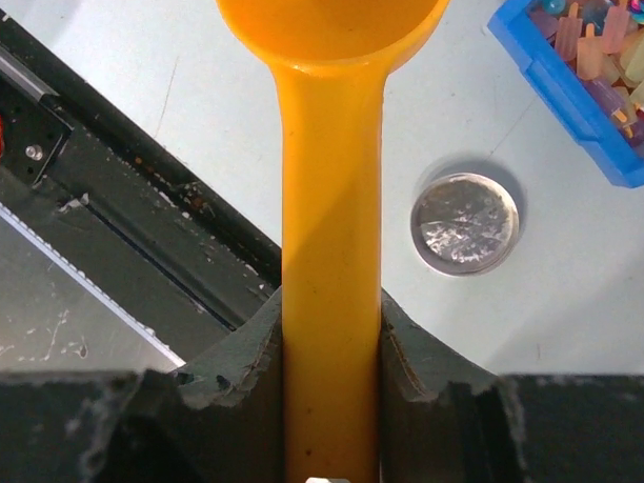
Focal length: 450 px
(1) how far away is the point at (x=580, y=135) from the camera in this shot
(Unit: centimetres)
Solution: It's about 32.4 centimetres away.
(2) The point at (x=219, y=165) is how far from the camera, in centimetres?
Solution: 40.9 centimetres from the camera.
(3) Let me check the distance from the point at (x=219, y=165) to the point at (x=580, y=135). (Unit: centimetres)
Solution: It's about 29.3 centimetres.
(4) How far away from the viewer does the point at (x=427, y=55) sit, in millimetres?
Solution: I'd estimate 361 millimetres.
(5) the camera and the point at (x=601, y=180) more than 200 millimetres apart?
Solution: yes
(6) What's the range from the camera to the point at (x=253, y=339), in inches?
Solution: Its depth is about 3.9 inches.
